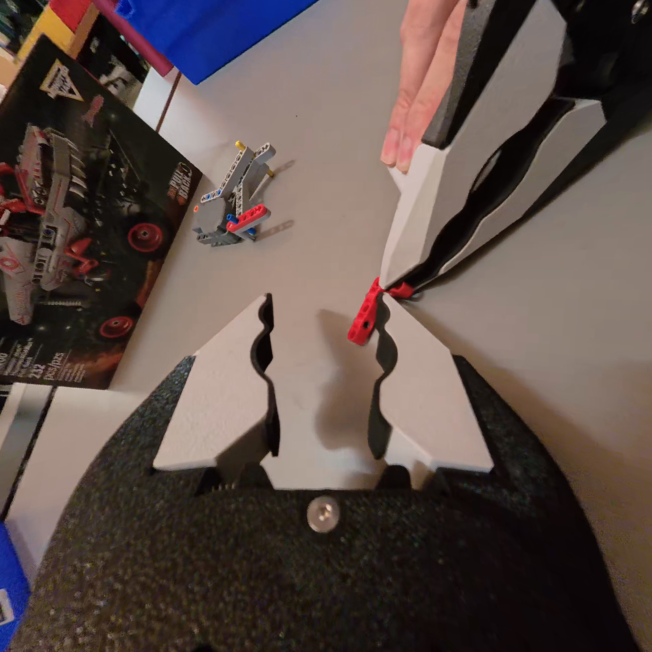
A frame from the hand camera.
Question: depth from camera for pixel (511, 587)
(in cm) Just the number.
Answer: 4.2

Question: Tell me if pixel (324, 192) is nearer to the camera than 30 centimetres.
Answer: yes

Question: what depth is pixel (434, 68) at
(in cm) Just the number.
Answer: 10.3

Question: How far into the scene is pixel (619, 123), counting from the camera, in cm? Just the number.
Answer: 11.0

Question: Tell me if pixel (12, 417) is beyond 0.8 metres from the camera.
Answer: no

